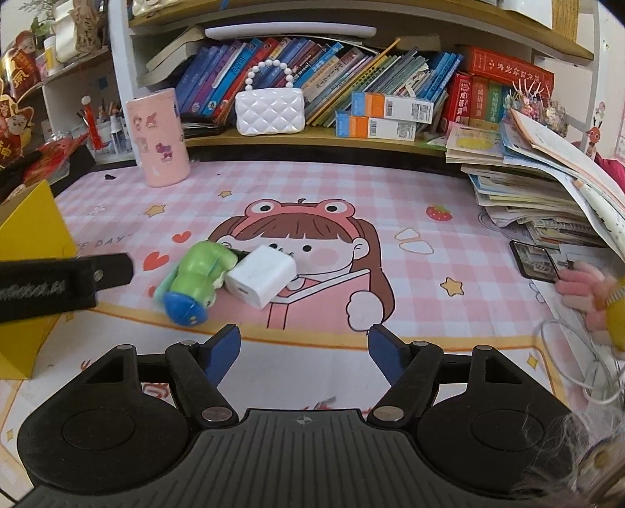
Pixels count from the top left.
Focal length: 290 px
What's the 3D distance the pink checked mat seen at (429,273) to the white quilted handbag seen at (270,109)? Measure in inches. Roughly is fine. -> 15 inches or so.
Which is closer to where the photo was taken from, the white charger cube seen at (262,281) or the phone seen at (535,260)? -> Going with the white charger cube.
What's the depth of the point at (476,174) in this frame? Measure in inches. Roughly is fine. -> About 13 inches from the camera.
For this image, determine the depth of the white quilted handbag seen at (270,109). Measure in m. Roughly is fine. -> Roughly 0.46 metres from the viewpoint.
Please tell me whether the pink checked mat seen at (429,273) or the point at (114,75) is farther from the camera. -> Looks like the point at (114,75).
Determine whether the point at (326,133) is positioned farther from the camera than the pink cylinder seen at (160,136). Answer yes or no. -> yes
